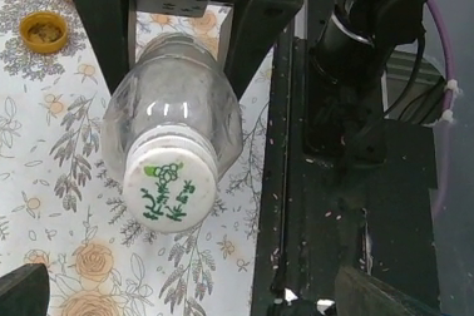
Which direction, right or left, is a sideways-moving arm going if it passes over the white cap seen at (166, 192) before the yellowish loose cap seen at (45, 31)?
Left

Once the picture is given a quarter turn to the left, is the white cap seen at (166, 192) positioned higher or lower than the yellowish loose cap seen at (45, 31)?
Higher

